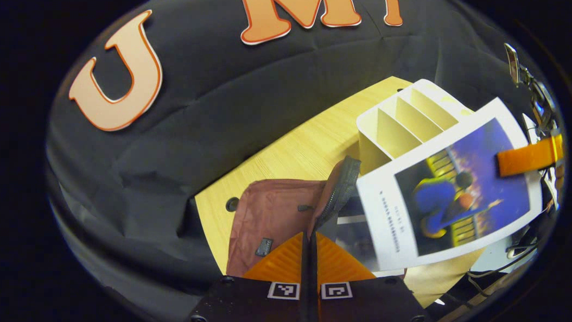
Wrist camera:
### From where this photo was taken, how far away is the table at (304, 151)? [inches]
Close to 20.9 inches.

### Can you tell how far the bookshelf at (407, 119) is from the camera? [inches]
Around 13.6 inches.

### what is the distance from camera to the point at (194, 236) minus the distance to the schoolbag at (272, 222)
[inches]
Roughly 7.1 inches.

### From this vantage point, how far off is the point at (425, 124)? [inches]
Roughly 11.9 inches.

